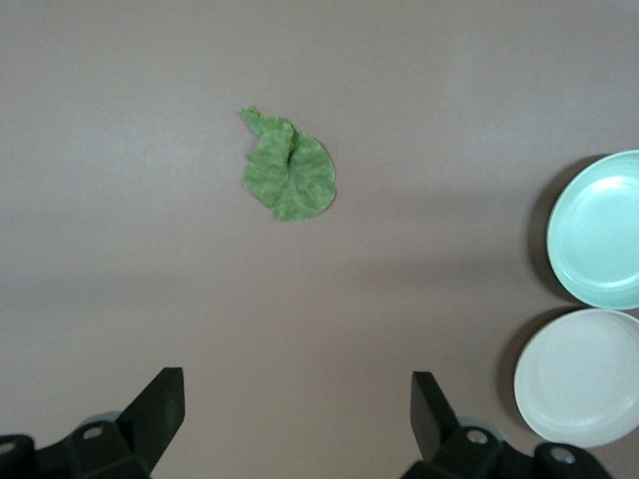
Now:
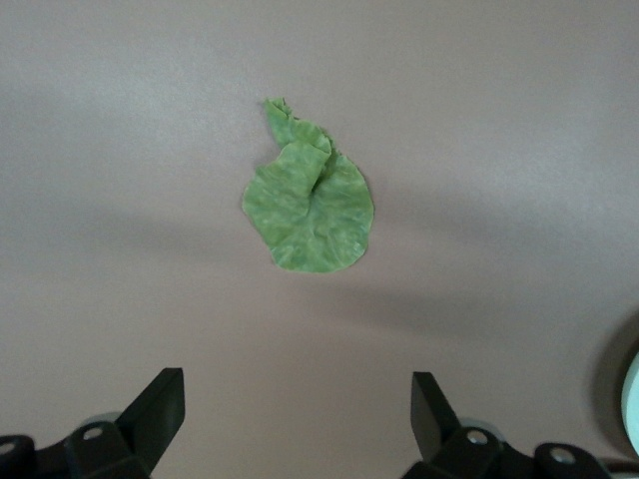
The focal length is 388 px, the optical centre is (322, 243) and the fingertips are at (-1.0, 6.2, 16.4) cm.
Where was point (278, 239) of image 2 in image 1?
[273, 202]
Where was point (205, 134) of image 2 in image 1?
[207, 142]
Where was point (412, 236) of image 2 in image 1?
[365, 176]
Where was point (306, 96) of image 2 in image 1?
[268, 100]
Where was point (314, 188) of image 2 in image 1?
[289, 159]
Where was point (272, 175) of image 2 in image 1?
[258, 157]
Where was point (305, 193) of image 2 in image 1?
[283, 163]
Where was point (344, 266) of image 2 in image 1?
[324, 208]
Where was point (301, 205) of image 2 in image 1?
[282, 172]
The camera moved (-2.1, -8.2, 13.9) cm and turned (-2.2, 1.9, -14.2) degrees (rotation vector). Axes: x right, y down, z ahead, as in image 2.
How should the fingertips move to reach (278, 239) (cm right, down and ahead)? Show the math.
In image 1: (273, 202)
Lens distortion: small
Without the rotation = (273, 202) rotated by (2.2, -1.9, 14.2) degrees = (273, 174)
Disparity in y = 174 - 239 = -65 px
Pixels from centre = 174 - 243 = -69 px
Depth = (focal length × move down - pixels from centre × move ahead) / disparity = (388 × (-8.2) - (-69) × 13.9) / (-65) = (-3181.6 - (-959.1)) / (-65) = -2222.5 / (-65) = 34.2 cm
Right of the camera = (x - centre x) × depth / focal length = (278 - 322) × 34.2 / 388 = -3.9 cm
Down from the camera = (y - centre y) × depth / focal length = (239 - 243) × 34.2 / 388 = -0.4 cm
From the fingertips = (right, down, depth) - fingertips = (-3.9, -0.4, 34.2) - (-1.0, 6.2, 16.4) = (-2.9, -6.6, 17.8) cm
Is that point where the fingertips would close? no
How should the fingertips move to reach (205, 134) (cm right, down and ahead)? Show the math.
In image 1: (207, 142)
Lens distortion: small
Without the rotation = (207, 142) rotated by (2.2, -1.9, 14.2) degrees = (222, 98)
Disparity in y = 98 - 134 = -36 px
Pixels from centre = 98 - 243 = -145 px
Depth = (focal length × move down - pixels from centre × move ahead) / disparity = (388 × (-8.2) - (-145) × 13.9) / (-36) = (-3181.6 - (-2015.5)) / (-36) = -1166.1 / (-36) = 32.4 cm
Right of the camera = (x - centre x) × depth / focal length = (205 - 322) × 32.4 / 388 = -9.8 cm
Down from the camera = (y - centre y) × depth / focal length = (134 - 243) × 32.4 / 388 = -9.1 cm
From the fingertips = (right, down, depth) - fingertips = (-9.8, -9.1, 32.4) - (-1.0, 6.2, 16.4) = (-8.8, -15.3, 16.0) cm
Is that point where the fingertips would close? no
